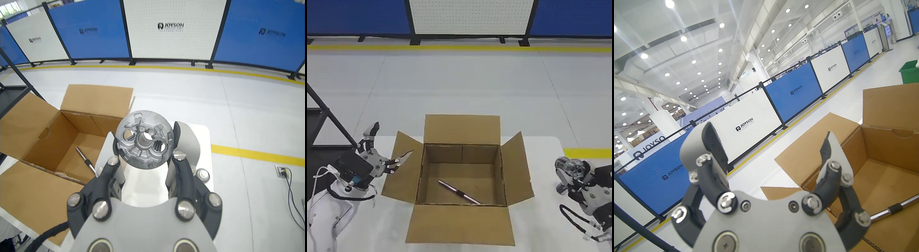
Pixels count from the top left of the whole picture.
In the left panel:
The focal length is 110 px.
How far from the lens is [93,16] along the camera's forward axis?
1824mm

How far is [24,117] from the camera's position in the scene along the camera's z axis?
1.250 feet

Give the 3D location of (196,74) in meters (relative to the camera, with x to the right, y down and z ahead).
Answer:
(0.824, -0.916, 1.924)

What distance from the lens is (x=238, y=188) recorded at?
2.926 ft

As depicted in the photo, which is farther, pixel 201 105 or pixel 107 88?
pixel 201 105

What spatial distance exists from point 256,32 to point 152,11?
5.260 ft

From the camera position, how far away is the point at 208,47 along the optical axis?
184.0cm

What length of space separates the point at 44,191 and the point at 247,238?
3.845ft

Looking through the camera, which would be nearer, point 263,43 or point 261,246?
point 261,246

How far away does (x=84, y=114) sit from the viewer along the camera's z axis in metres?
0.44

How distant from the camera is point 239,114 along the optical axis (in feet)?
4.43

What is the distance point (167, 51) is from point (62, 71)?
2.22 m

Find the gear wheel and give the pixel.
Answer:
(144, 139)

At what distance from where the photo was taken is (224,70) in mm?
1950

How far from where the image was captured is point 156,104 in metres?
1.56

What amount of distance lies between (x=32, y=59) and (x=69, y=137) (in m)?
3.69

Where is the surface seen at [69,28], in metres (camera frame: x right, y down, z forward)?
(-1.488, -1.911, 2.021)

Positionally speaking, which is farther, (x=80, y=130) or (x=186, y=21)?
(x=186, y=21)
